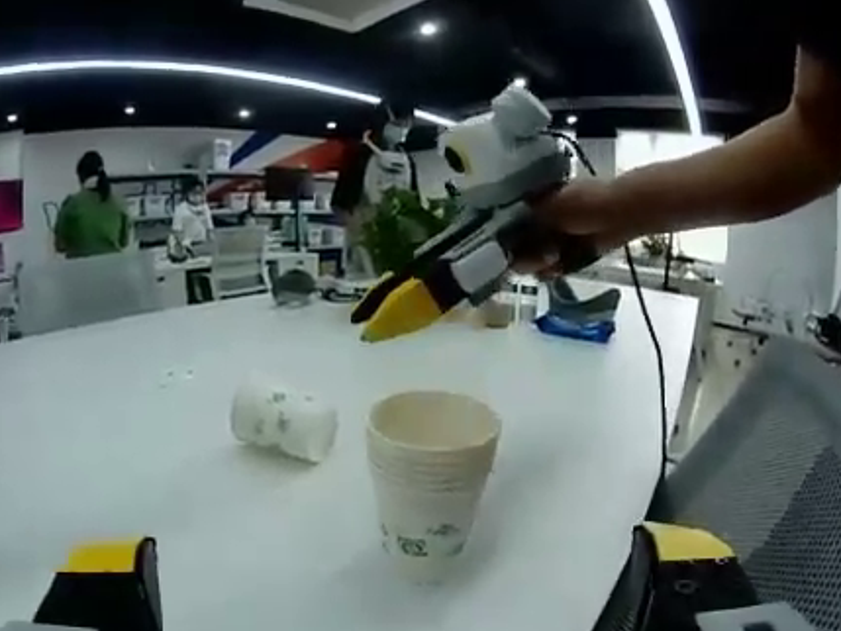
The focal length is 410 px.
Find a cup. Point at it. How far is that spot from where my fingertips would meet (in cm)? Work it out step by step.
Where the fingertips would meet: at (383, 503), depth ≈ 12.4 cm
Cup: at (432, 428), depth ≈ 26.1 cm
Ahead = object depth - fingertip depth = 26.1 - 12.4 = 13.7 cm
Right of the fingertips ≈ 2.9 cm
Down from the fingertips ≈ 0.3 cm
Straight-line distance = sqrt(ahead^2 + right^2 + down^2) = sqrt(13.7^2 + 2.9^2 + 0.3^2) = 14.0 cm
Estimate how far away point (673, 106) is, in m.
3.545
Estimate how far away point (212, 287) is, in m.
2.902
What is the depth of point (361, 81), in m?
4.290
